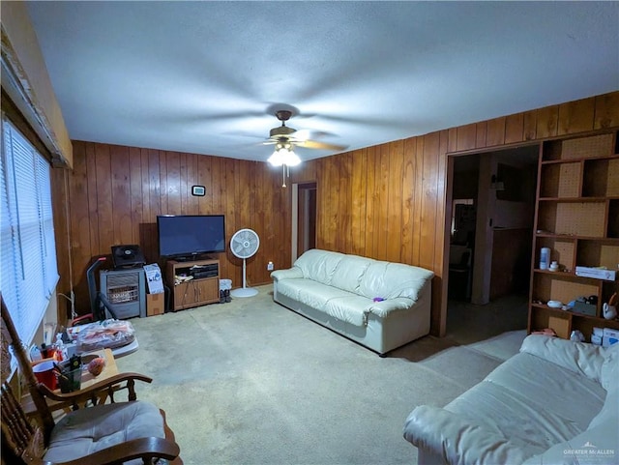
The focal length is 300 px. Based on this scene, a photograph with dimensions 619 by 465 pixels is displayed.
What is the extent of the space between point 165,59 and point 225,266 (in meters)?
3.86

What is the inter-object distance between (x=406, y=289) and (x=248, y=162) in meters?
3.48

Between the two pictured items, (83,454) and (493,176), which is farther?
(493,176)

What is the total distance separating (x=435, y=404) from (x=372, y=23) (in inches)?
98.0

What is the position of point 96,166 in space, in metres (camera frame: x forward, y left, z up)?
(4.00, 2.84, 0.88)

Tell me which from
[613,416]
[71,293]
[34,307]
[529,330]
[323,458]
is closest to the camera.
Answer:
[613,416]

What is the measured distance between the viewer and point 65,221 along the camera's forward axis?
381 centimetres

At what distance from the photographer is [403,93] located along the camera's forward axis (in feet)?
7.27

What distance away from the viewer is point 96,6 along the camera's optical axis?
1288 millimetres

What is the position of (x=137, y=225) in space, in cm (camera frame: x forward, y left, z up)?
(435, 249, 10)

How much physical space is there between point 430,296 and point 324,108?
2353 millimetres

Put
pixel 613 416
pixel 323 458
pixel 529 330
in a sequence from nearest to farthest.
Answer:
pixel 613 416 → pixel 323 458 → pixel 529 330

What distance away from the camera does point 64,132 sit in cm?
288

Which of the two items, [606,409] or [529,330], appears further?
[529,330]

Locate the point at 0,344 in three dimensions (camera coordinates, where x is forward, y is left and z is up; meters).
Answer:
(1.20, 1.23, -0.45)

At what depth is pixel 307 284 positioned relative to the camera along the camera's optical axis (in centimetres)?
414

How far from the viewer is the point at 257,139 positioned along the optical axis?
366 cm

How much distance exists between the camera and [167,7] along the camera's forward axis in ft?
4.25

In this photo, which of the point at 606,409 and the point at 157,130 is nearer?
the point at 606,409

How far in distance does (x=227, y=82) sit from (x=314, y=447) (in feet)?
7.89

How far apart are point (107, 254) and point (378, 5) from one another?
4390mm

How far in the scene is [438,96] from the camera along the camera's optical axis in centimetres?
227

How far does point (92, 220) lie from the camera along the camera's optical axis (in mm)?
4020
